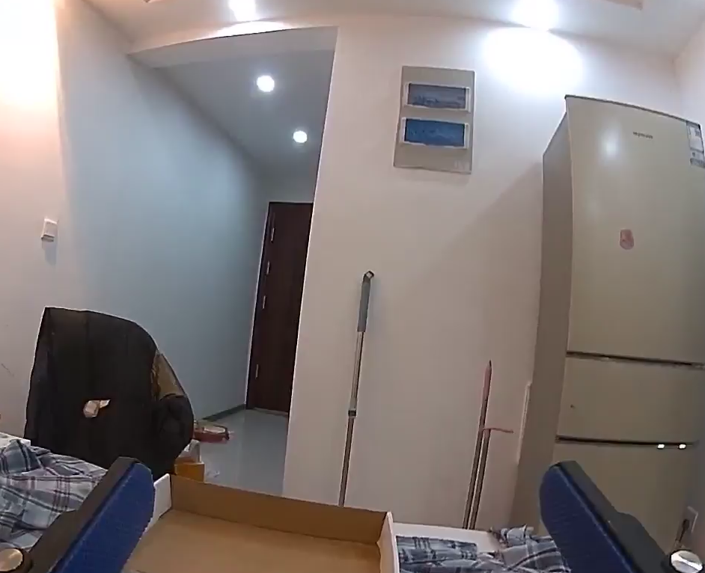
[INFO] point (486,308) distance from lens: 1.71 m.
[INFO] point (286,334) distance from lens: 4.53 m.
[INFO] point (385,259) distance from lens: 1.80 m.
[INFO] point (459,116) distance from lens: 1.82 m.
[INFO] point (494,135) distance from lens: 1.79 m.
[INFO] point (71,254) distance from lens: 2.02 m.
